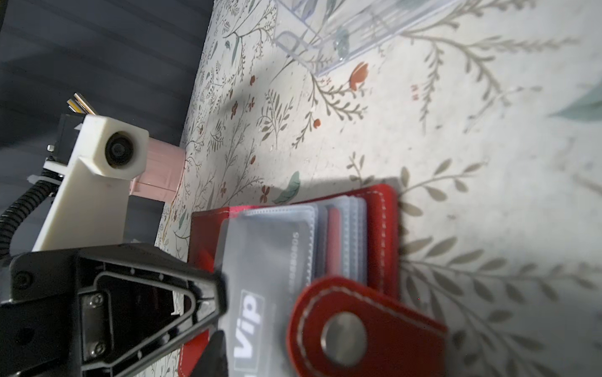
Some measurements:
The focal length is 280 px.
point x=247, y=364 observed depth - 94 millimetres
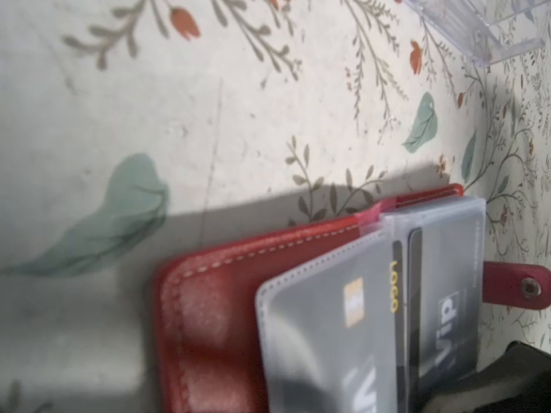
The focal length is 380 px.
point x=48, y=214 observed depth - 65 millimetres
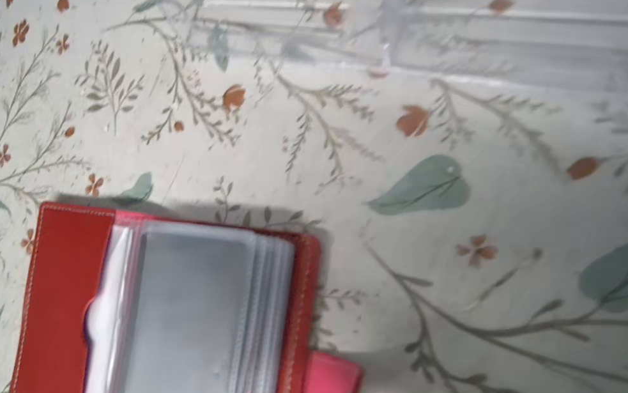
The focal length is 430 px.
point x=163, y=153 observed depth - 207 millimetres
